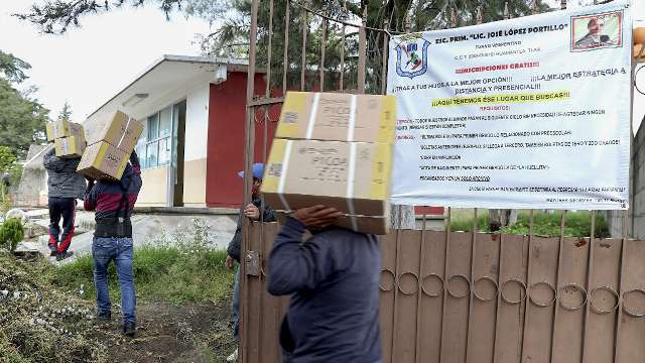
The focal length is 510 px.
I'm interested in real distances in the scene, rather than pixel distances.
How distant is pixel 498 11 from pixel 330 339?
5807 mm

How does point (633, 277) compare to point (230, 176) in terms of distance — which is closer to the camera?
point (633, 277)

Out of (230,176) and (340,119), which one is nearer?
(340,119)

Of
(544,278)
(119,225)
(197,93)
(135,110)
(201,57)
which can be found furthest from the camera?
(135,110)

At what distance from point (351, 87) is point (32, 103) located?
38765 mm

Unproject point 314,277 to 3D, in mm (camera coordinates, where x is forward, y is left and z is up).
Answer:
(1856, 27, -350)

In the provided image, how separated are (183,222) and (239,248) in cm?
510

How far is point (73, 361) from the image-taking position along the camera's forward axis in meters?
4.01

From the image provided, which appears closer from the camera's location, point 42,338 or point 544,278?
point 544,278

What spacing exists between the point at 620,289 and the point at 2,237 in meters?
6.05

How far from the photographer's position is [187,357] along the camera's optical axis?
4422mm

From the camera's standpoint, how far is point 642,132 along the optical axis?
490cm

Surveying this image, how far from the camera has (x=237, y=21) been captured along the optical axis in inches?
325

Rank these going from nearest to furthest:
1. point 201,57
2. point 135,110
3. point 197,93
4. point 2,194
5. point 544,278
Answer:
point 544,278 → point 2,194 → point 201,57 → point 197,93 → point 135,110

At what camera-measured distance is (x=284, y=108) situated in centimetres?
222

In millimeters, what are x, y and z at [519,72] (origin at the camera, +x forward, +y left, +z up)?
(2707, -1043, 579)

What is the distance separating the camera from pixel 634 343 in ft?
8.13

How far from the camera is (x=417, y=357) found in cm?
294

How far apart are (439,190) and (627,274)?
1001 millimetres

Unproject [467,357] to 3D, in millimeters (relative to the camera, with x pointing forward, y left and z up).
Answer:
(2812, -796, -968)

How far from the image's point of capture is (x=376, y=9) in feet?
22.5

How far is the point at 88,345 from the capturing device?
13.4 ft

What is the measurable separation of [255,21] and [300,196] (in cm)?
197
